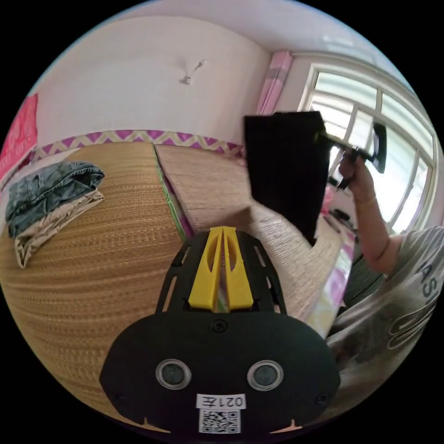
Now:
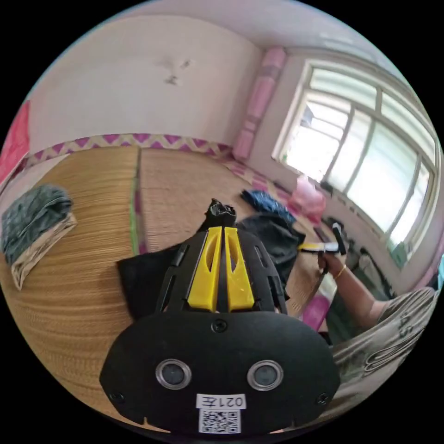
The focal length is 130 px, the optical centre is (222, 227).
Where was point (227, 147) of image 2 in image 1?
[237, 146]
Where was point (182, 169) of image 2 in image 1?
[199, 162]
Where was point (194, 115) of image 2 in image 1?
[205, 114]
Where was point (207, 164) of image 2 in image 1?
[220, 160]
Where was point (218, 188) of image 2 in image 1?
[237, 179]
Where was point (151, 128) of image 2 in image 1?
[164, 125]
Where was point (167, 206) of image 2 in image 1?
[197, 188]
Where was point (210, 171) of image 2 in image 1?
[225, 166]
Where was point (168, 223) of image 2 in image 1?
[202, 201]
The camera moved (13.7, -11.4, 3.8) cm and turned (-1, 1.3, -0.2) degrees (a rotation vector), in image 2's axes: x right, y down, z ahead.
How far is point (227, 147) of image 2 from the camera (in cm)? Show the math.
Same point in image 1: (237, 146)
Lens distortion: too large to triangulate
Depth by eye ~ 232.1 cm
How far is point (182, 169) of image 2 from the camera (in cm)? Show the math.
Same point in image 1: (199, 162)
Lens distortion: too large to triangulate
Depth by eye ~ 117.9 cm
